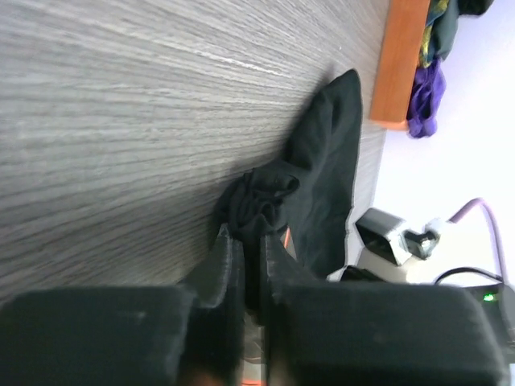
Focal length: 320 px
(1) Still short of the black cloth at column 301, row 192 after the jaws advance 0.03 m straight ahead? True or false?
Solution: true
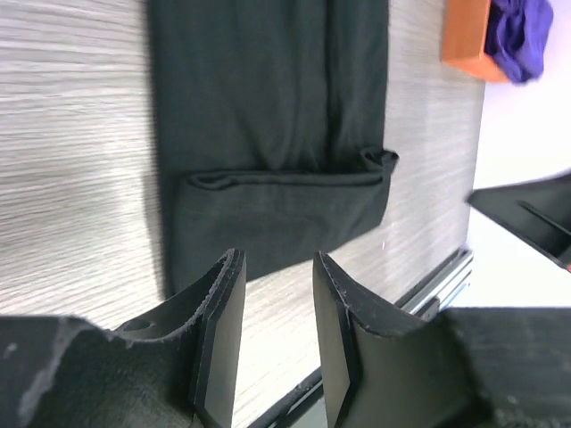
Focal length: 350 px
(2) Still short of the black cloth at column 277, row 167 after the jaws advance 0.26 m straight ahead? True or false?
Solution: false
